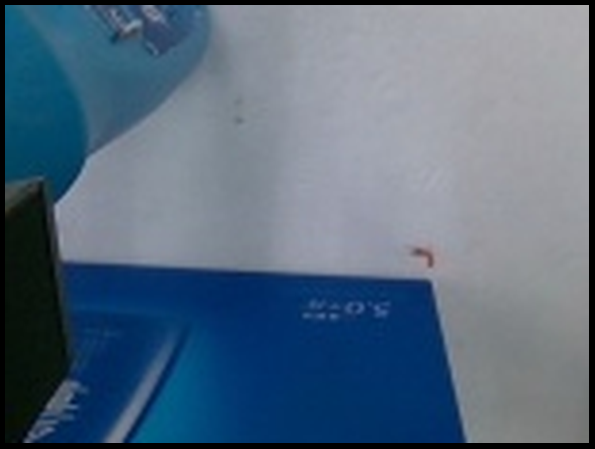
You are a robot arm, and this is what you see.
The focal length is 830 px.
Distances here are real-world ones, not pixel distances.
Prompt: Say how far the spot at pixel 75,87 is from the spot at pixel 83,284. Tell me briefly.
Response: Approximately 17.4cm.

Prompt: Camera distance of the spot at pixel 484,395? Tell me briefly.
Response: The depth is 36.2cm.

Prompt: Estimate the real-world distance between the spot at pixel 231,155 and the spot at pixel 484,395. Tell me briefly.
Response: They're about 15.3cm apart.

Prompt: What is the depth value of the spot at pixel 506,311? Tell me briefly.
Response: 34.7cm from the camera.

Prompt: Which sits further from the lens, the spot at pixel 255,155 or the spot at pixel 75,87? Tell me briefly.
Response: The more distant is the spot at pixel 255,155.

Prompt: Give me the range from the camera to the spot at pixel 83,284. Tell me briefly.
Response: 32.7cm from the camera.

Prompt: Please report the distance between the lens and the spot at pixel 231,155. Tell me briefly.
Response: The spot at pixel 231,155 sits about 32.7cm away.

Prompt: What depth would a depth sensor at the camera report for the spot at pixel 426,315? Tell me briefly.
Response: I'd estimate 31.3cm.

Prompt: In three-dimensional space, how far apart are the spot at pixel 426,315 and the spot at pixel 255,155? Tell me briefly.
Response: Estimated: 9.1cm.

